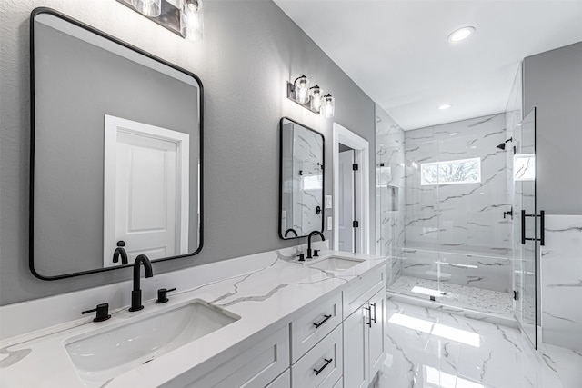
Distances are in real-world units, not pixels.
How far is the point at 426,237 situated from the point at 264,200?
3.53m

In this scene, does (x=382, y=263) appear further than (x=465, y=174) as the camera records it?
No

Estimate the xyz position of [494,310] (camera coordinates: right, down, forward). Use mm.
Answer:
(2342, 1341, 3027)

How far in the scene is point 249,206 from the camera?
59.8 inches

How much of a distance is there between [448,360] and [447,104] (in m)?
2.94

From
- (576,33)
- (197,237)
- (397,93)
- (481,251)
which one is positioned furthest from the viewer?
(481,251)

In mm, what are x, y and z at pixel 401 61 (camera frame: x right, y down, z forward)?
(1026, -1233, 2439)

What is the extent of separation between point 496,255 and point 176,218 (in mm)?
4381

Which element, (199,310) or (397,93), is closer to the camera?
(199,310)

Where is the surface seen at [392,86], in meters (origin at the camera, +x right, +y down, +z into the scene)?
(1.14, -1.21, 2.95)

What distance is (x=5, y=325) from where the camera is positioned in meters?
0.72

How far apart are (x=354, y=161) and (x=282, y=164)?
5.08ft

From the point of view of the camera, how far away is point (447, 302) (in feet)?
10.6

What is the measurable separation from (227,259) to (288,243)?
0.57m

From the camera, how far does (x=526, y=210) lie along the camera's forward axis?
2250 mm

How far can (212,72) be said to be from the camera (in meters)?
1.32

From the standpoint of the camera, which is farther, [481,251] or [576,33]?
[481,251]

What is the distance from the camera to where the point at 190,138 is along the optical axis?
120 centimetres

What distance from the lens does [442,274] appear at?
12.9 ft

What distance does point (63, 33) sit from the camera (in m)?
0.85

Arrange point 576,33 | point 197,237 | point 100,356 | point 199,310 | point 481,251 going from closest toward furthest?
point 100,356
point 199,310
point 197,237
point 576,33
point 481,251

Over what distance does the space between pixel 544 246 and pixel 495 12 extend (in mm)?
1971

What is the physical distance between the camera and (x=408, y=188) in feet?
14.3
